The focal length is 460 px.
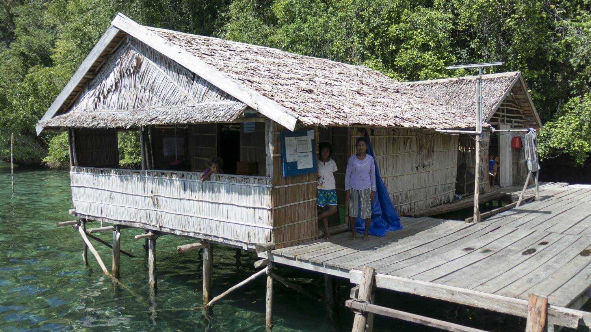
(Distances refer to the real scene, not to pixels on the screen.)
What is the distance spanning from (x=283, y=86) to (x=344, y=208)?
2.63 metres

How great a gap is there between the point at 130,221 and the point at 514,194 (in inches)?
402

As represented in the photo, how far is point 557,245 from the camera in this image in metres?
7.19

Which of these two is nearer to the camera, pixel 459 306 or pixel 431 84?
pixel 459 306

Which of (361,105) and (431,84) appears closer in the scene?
(361,105)

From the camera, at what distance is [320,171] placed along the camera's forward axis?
7.37 metres

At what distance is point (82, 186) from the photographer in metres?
9.87

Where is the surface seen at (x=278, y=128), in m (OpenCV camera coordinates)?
(-0.25, -0.54, 6.68)

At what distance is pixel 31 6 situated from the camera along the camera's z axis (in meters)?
40.5

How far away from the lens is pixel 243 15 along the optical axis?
24172 millimetres

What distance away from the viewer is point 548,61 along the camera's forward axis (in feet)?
60.2

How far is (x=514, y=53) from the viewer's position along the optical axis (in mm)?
18109

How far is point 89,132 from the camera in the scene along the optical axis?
10273mm

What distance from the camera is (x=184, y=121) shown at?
22.7 ft

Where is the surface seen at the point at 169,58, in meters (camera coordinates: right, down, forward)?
(-2.17, -1.85, 7.86)

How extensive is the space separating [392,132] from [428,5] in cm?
1470

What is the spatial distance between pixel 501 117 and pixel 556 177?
7959 millimetres

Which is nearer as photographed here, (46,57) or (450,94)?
(450,94)

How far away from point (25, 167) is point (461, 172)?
1163 inches

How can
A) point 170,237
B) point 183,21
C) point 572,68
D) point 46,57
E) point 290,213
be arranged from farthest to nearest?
point 46,57, point 183,21, point 572,68, point 170,237, point 290,213

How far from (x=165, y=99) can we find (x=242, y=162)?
1.80 metres

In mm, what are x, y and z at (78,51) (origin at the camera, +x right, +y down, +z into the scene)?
(-11838, -6290, 24906)

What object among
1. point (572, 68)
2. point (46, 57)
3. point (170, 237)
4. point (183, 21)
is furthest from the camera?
point (46, 57)
